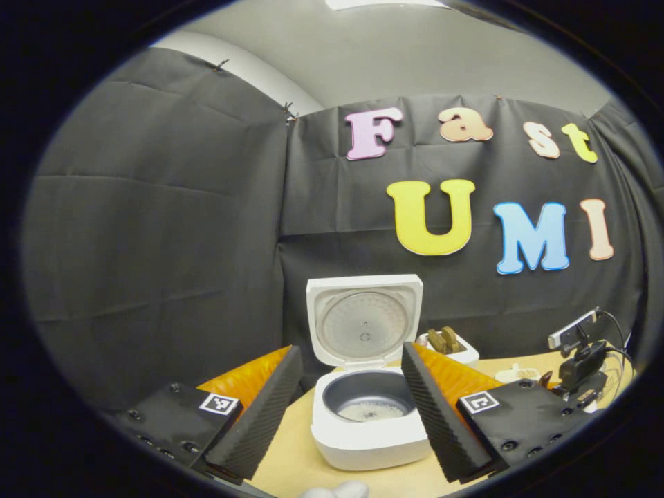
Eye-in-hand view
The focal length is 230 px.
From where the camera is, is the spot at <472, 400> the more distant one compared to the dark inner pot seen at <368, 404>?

No

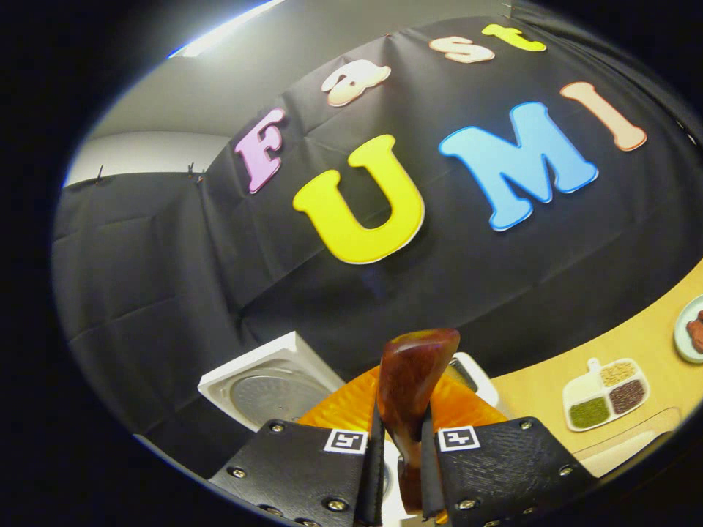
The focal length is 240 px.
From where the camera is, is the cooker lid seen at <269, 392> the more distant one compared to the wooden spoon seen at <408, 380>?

Yes

